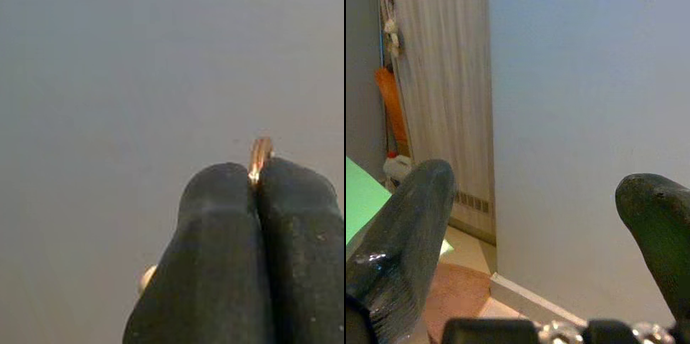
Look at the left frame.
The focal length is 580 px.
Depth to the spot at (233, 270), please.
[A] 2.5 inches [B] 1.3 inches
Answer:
[A] 2.5 inches
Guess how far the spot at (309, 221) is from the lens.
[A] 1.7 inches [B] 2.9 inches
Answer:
[B] 2.9 inches
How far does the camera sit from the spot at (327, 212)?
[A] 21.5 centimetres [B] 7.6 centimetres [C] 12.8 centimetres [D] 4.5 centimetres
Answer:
[B] 7.6 centimetres
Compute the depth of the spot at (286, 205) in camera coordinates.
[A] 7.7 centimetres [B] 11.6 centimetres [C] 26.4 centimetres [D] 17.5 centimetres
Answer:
[A] 7.7 centimetres
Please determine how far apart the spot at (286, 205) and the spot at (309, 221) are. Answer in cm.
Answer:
0.5 centimetres
